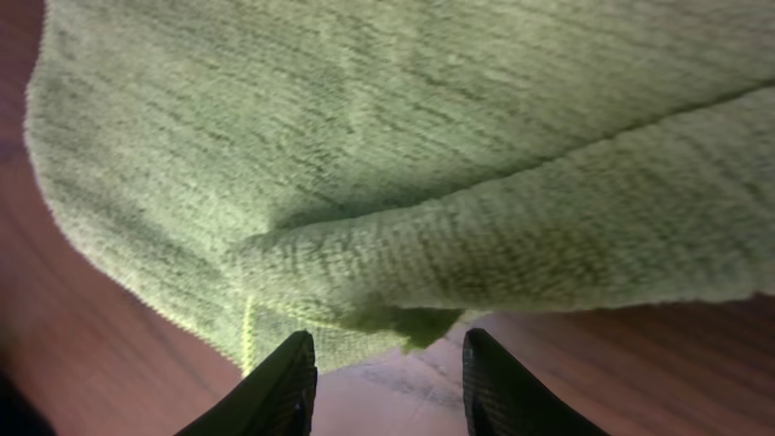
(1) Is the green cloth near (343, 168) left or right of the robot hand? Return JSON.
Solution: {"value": "left"}
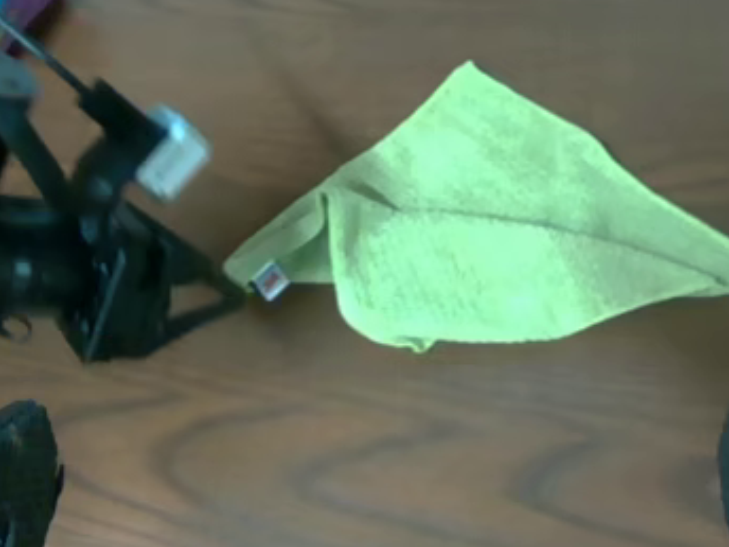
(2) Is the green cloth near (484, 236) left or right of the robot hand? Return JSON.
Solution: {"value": "right"}
